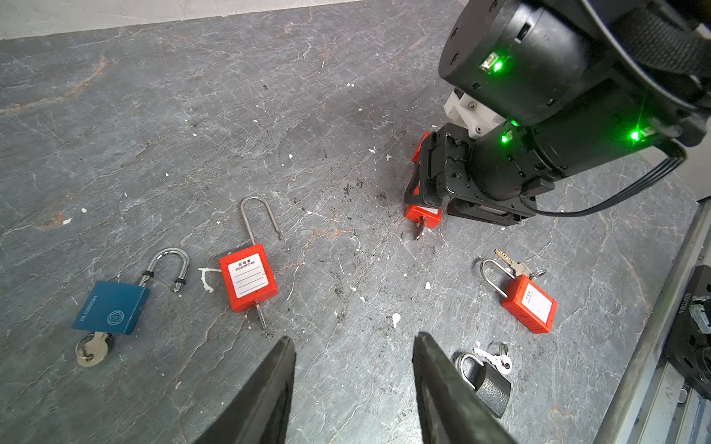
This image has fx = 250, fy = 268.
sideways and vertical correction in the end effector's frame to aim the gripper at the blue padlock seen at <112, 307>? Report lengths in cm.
18.9 cm left, 6.4 cm down
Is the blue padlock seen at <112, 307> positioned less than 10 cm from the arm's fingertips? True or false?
false
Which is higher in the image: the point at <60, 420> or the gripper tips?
the gripper tips
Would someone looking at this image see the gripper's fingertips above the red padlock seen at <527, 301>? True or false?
false
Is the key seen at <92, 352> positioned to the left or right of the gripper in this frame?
left
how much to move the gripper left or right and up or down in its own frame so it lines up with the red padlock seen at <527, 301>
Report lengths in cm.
18.9 cm right, 11.6 cm down
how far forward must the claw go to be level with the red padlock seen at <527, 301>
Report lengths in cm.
13.6 cm
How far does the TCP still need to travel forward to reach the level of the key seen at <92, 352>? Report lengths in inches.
2.5 in
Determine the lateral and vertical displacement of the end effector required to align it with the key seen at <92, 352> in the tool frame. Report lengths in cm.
19.5 cm left, 8.5 cm down
